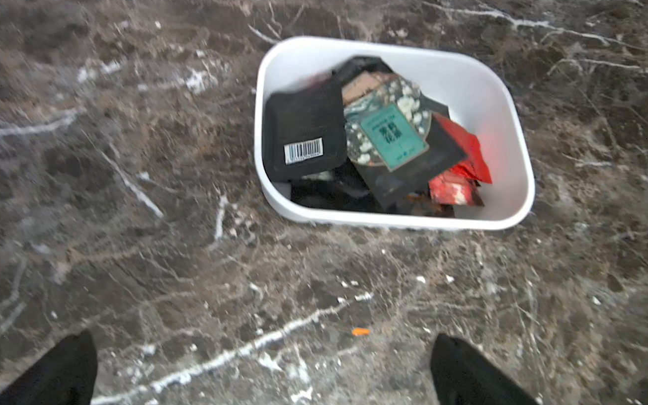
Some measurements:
Does the point at (149, 186) lie farther from the camera than the point at (562, 223)?
=> No
Ranking the point at (64, 267) and the point at (157, 81) by distance from the camera, which comes out farther?
=> It's the point at (157, 81).
At what distance from the camera does the tea bags at (396, 137) appear? A rough figure will do.
=> 30 centimetres, roughly.
how far away is the point at (133, 78) from the camera in this shot
A rough figure will do.
=> Roughly 31 centimetres.
Compare the depth of the point at (0, 137) and the point at (551, 189); which is closer to the camera?
=> That's the point at (0, 137).
How far does the point at (562, 223) sit from the tea bags at (396, 137)? A rough figure will do.
=> approx 22 centimetres
